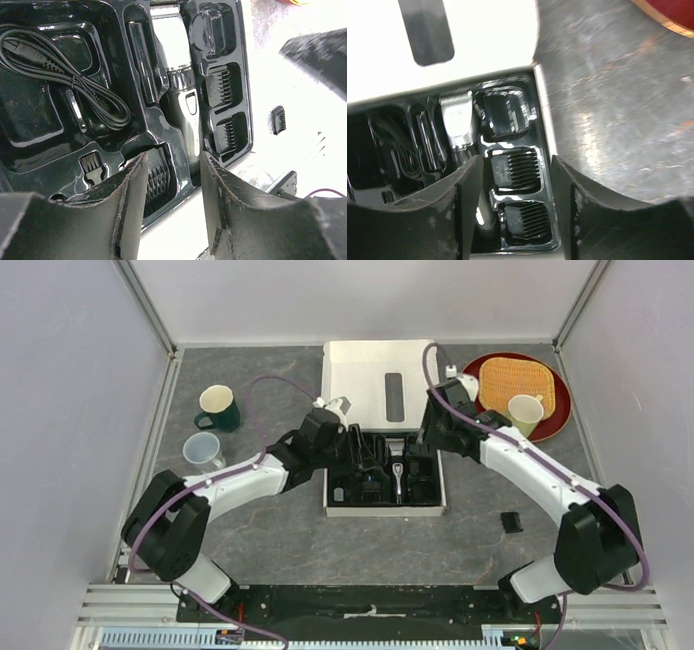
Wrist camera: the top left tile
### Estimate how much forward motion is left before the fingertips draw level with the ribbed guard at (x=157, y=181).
1.2 centimeters

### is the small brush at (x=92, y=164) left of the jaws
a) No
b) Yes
b

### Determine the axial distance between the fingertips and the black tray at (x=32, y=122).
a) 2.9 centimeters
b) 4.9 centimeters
a

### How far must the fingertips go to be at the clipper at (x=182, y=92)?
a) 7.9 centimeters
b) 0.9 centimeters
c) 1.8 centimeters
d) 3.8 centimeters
a

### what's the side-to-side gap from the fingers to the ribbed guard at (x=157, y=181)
1.6 centimeters to the left

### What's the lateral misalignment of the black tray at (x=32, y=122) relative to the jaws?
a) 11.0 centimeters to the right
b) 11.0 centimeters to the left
b

